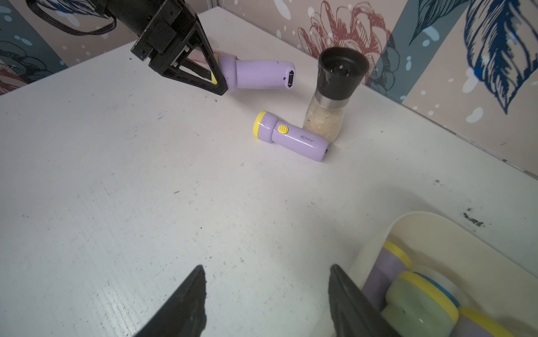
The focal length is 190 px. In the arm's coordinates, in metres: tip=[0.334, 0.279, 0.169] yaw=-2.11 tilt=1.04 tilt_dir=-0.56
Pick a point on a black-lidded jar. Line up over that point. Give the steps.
Black-lidded jar: pixel (329, 117)
Where the gripper would land: (262, 288)
Error right in the picture ≈ 0.094 m
Error up in the picture ≈ 0.204 m
Picture right, in the arm's axes = (cos(yaw), sin(yaw)) = (cos(-2.11), sin(-2.11)) = (-0.513, -0.858)
Picture up, in the arm's axes = (-sin(yaw), cos(yaw)) = (0.858, -0.513)
Move = error right · picture right + error up · picture up = 0.094 · (-0.513, -0.858) + 0.204 · (0.858, -0.513) = (0.127, -0.185) m
Goal = tip + move = (0.334, 0.279) + (0.127, -0.185) = (0.461, 0.094) m
Length of the move = √(0.127² + (-0.185)²) = 0.224 m
Lined up before moving (within 0.02 m)? 0.224 ≥ 0.02, so no
